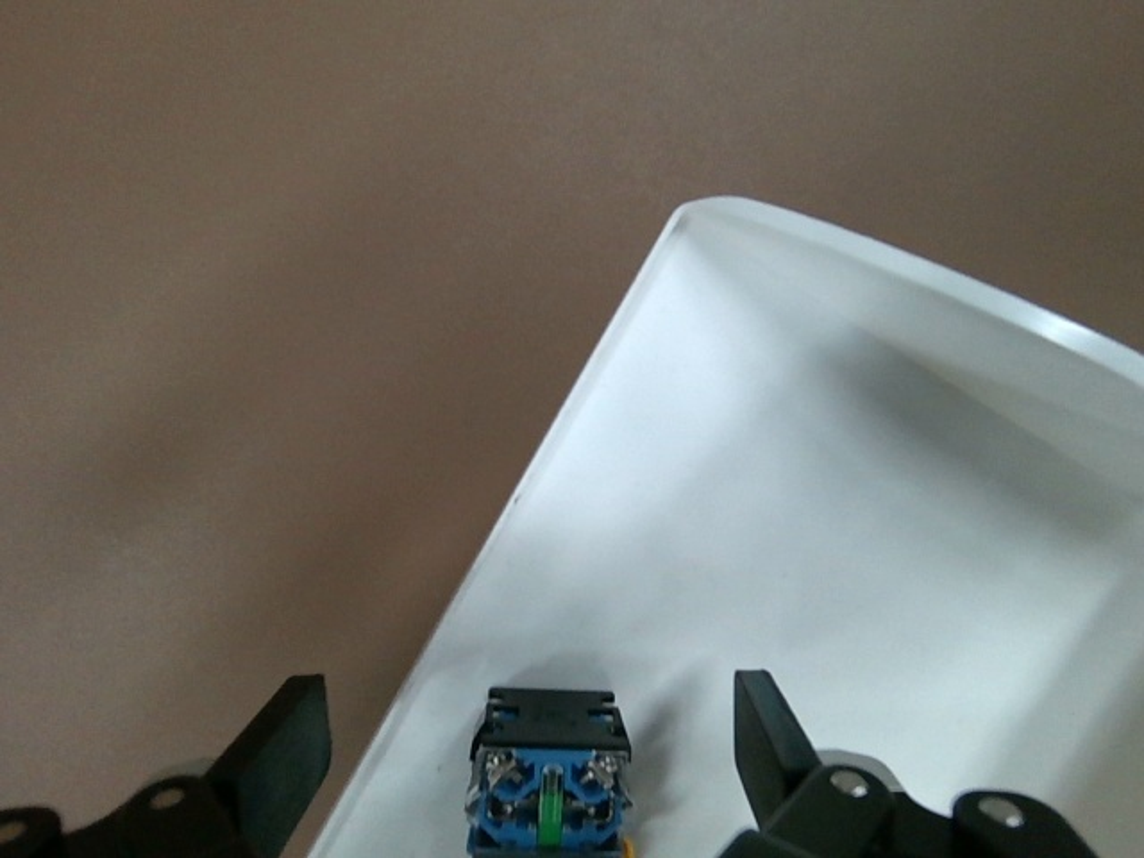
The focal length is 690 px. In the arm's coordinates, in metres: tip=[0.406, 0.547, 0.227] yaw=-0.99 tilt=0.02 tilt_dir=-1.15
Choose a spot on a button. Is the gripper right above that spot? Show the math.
Button: pixel (549, 790)
Going straight down, the gripper lands at: (530, 683)
Gap right in the picture ≈ 0.004 m
Gap up in the picture ≈ -0.014 m
Picture right, in the arm's axes = (cos(yaw), sin(yaw)) = (cos(-0.99), sin(-0.99)) = (0.549, -0.836)
Picture up, in the arm's axes = (-sin(yaw), cos(yaw)) = (0.836, 0.549)
Move = gap right × picture right + gap up × picture up = 0.004 × (0.549, -0.836) + (-0.014) × (0.836, 0.549) = (-0.010, -0.011) m
Goal = tip + move = (0.406, 0.547) + (-0.010, -0.011) = (0.396, 0.536) m
Length of the move = √((-0.010)² + (-0.011)²) = 0.015 m
Lined up (within 0.02 m)? 0.015 < 0.02, so yes
